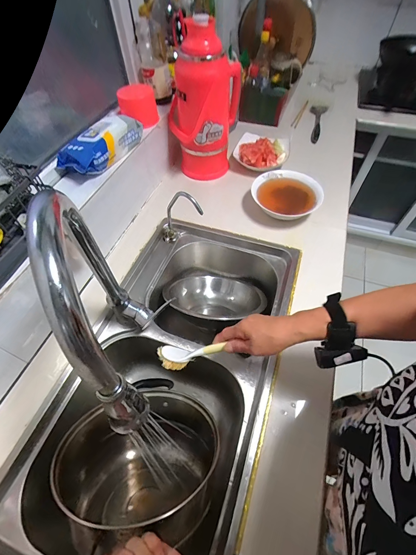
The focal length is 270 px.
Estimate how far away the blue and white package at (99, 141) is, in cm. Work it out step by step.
Edge pixels: (67, 171), (136, 120)
True span ≈ 21.3 cm
Span in the image = sqrt((136 - 67)^2 + (171 - 120)^2) = 86 px
Distance from the camera = focal length * true span / span in the image = 270 * 21.3 / 86 = 66.9 cm
